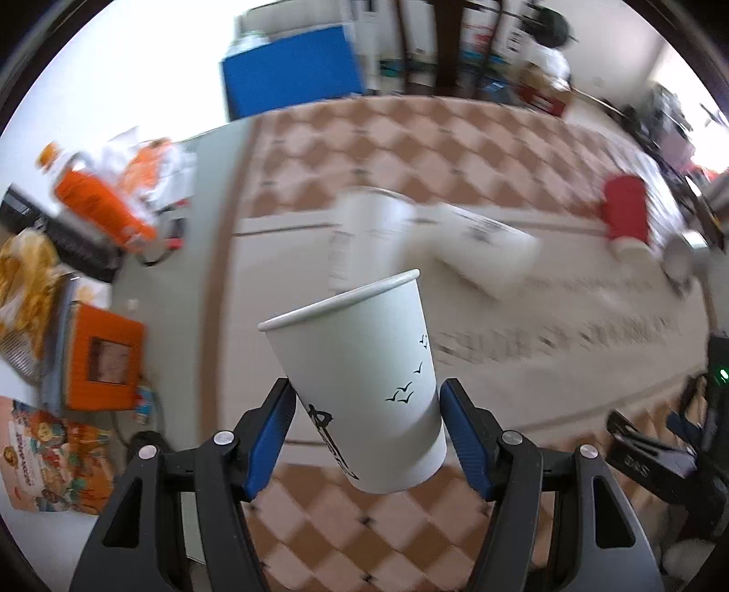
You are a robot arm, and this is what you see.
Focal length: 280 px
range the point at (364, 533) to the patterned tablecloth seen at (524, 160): 516 millimeters
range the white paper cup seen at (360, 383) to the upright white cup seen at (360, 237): 173 millimeters
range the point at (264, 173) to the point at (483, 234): 299 millimeters
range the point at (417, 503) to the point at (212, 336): 284 millimeters
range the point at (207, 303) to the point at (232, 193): 161 millimeters
